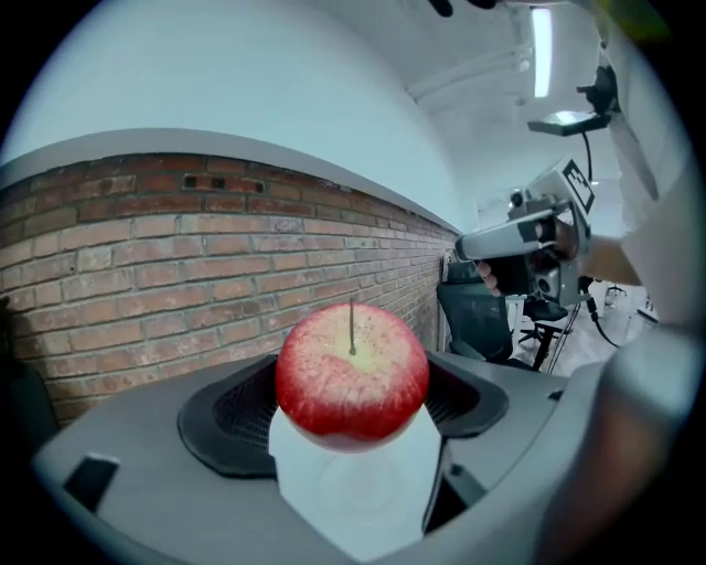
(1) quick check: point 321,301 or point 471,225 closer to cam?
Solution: Point 321,301 is closer.
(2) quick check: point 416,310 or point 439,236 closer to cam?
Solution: Point 416,310 is closer.
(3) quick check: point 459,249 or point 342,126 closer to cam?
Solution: Point 459,249 is closer.
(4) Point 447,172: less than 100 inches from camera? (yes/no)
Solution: yes
